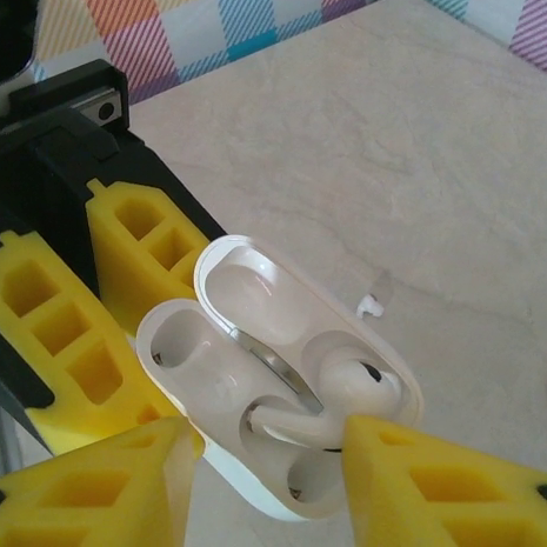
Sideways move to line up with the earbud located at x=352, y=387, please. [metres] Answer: 0.02 m to the right
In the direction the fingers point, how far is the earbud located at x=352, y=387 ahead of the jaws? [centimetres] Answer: 1 cm
